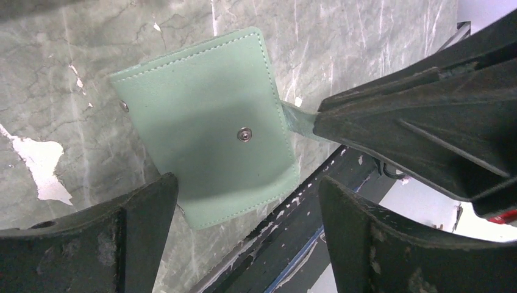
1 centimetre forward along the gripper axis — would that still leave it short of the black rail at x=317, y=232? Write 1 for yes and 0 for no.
1
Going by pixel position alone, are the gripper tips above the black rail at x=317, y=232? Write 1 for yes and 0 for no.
1.
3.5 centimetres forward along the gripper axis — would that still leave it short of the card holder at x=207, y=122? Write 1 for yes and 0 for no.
0
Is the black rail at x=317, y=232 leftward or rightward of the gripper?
Should be right.
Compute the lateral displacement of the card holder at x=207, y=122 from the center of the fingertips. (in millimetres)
From here, 21 millimetres left.
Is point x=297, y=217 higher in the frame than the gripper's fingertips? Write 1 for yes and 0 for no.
0.
